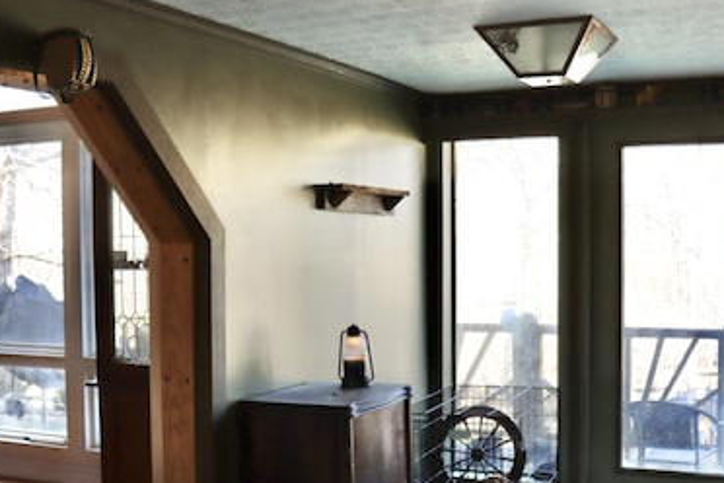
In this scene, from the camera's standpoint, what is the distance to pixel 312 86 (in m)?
4.78

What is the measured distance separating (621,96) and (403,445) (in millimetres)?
2432

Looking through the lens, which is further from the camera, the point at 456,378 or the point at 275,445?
the point at 456,378

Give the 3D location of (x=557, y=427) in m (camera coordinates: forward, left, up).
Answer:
(5.82, -1.12, -1.06)

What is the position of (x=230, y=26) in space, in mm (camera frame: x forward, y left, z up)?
(4088, 512, 837)

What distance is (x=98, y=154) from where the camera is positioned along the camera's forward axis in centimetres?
376

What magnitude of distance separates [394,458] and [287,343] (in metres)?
0.68

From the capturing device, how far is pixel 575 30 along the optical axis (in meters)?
3.74

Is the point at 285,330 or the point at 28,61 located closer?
the point at 28,61

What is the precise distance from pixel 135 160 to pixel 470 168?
2.77 meters

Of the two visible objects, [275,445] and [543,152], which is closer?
[275,445]

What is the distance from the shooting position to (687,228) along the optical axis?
560 cm

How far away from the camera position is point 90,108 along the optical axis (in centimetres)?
361

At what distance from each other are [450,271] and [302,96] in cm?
183

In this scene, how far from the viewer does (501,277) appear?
6.03 metres

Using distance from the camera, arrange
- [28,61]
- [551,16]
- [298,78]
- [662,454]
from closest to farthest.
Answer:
1. [28,61]
2. [551,16]
3. [298,78]
4. [662,454]

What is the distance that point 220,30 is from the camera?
4068 mm

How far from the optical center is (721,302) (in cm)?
553

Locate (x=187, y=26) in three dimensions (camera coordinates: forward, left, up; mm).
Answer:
(3906, 649, 799)

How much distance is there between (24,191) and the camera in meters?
6.80

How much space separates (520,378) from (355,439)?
2.22m

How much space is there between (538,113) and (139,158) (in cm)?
280

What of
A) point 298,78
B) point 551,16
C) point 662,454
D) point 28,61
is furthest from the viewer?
point 662,454
